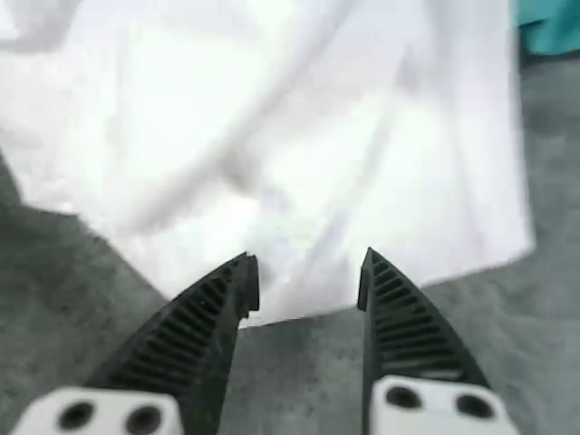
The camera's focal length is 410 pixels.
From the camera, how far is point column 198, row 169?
12.8 cm.
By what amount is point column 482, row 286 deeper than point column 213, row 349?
Approximately 4.8 cm.
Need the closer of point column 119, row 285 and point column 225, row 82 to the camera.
Pretty sure it's point column 225, row 82.
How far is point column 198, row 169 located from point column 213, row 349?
Straight line: 5.6 cm.
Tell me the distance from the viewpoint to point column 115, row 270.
Its depth is about 13.8 cm.
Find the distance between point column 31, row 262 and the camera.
About 13.6 cm.
